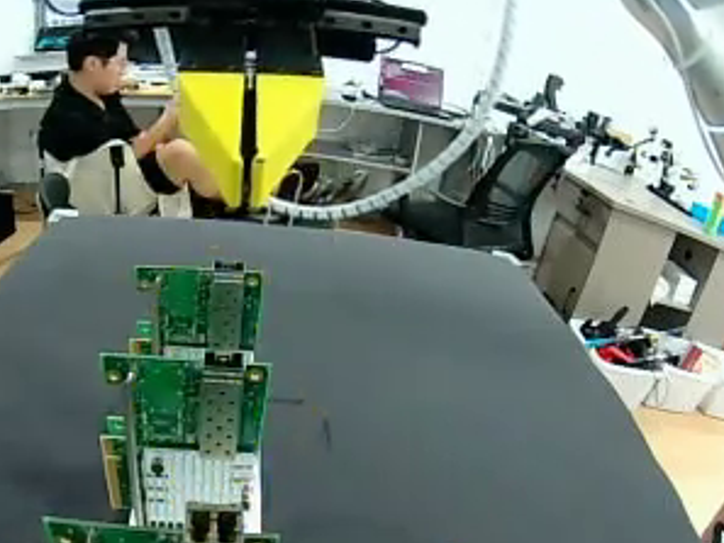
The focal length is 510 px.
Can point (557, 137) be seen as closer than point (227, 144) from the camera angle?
No

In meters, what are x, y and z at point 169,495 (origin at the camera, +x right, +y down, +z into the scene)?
(-0.083, 0.098, 0.199)

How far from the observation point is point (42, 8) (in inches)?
99.34

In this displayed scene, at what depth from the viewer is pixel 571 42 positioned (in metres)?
2.821

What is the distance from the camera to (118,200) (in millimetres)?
1532

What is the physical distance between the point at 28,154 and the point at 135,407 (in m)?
3.350

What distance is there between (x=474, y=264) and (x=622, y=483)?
1.324ft

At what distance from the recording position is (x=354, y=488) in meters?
0.328

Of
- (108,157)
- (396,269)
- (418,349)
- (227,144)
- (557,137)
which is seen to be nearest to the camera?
(227,144)

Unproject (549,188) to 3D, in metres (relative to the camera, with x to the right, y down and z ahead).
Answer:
(0.851, -0.394, 2.192)

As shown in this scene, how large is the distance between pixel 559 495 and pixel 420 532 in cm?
13.5

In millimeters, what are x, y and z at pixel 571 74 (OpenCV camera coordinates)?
(1367, -1275, 2899)

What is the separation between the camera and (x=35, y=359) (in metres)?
0.368

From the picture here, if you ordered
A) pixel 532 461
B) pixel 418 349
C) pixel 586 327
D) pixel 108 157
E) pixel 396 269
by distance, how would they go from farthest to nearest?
pixel 586 327, pixel 108 157, pixel 396 269, pixel 418 349, pixel 532 461

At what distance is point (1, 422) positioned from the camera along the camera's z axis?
29.5 cm

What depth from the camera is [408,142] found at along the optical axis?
9.087ft

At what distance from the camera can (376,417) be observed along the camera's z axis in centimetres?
40.0

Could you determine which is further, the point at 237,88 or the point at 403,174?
the point at 403,174

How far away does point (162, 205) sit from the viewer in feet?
5.379

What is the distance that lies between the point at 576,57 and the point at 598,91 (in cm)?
25.2

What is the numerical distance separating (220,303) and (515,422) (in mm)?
304

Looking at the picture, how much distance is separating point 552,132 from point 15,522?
2.234 metres

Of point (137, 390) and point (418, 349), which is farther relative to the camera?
point (418, 349)
